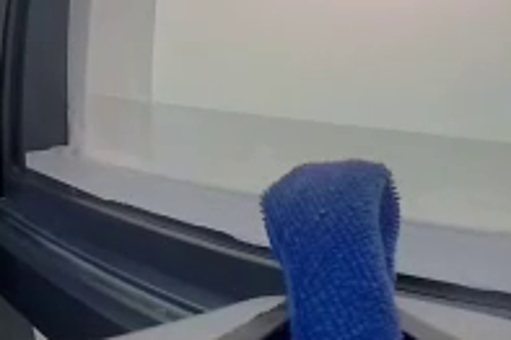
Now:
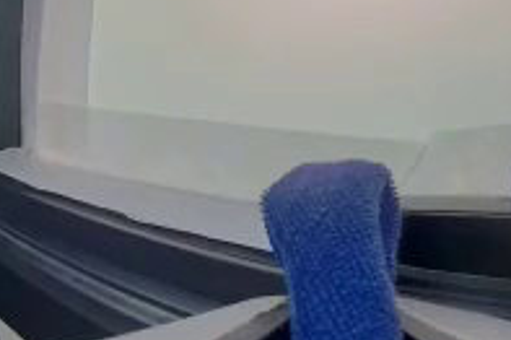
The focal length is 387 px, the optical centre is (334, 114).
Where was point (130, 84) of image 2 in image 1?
[207, 80]
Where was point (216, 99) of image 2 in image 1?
[321, 99]
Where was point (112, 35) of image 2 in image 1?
[182, 24]
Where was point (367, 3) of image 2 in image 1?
out of view
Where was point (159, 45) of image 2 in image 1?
[244, 36]
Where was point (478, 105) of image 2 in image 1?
out of view
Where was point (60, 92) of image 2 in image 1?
[115, 89]
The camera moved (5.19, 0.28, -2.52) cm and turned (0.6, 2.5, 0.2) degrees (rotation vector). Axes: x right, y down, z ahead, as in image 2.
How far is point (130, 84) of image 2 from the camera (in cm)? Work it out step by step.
Same point in image 1: (207, 80)
Lens distortion: too large to triangulate
Estimated depth ≈ 24.2 cm
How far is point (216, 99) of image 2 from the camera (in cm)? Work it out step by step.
Same point in image 1: (321, 99)
Lens distortion: small
Without the rotation = (321, 99) rotated by (-0.6, -2.5, -0.2) degrees = (304, 103)
Parallax in x = 304 - 216 = 88 px
Pixels from centre = 304 - 334 = -30 px
Depth = (focal length · move right - pixels from centre · move ahead) / parallax = (387 · 5.19 - (-30) · (-2.52)) / 88 = (2008.53 - 75.6) / 88 = 1932.93 / 88 = 22.0 cm
